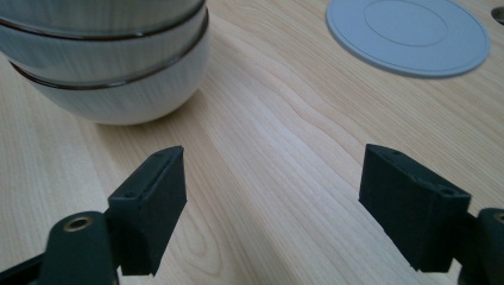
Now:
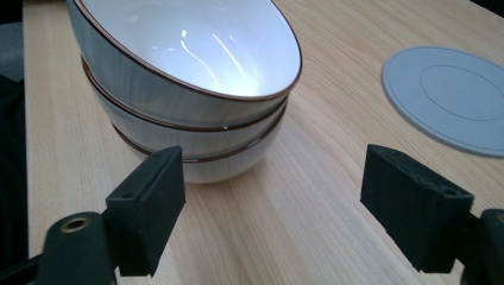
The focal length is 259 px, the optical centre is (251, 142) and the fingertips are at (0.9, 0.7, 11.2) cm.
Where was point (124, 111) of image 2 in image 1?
[5, 26]
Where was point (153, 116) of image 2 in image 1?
[43, 28]
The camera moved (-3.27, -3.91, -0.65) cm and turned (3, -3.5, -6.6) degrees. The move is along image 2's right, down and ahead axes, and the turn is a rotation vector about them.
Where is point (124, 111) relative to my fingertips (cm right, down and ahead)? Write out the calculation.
Match in image 1: (5, 26)
Lens distortion: too large to triangulate
Estimated depth ~ 11.6 cm
Right of the camera = (x - centre x) * depth / focal length = (124 - 251) * 11.6 / 259 = -5.7 cm
Down from the camera = (y - centre y) * depth / focal length = (111 - 142) * 11.6 / 259 = -1.4 cm
From the fingertips = (right, down, depth) - fingertips = (-5.7, -1.4, 11.6) - (0.9, 0.7, 11.2) = (-6.6, -2.1, 0.4) cm
Would closing now pinch that exact spot? no
